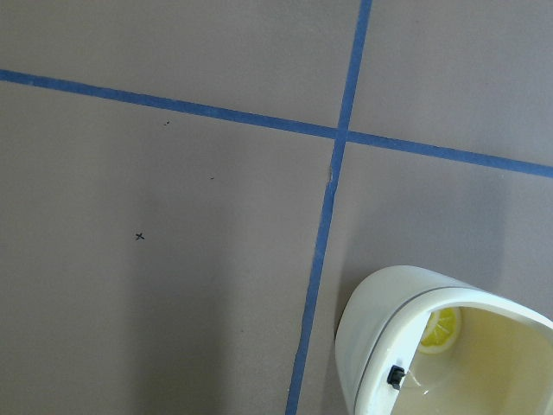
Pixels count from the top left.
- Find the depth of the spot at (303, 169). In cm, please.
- Approx. 37.2 centimetres.
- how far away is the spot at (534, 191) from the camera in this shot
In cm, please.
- Approx. 37.5 centimetres.
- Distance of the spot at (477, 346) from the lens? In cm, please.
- Approx. 35.5 centimetres.
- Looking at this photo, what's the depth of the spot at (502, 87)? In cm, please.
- Approx. 37.2 centimetres.
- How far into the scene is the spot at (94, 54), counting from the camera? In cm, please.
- Approx. 36.7 centimetres.
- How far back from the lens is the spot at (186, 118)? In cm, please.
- Approx. 36.9 centimetres.
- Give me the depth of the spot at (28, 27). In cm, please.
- Approx. 36.6 centimetres.
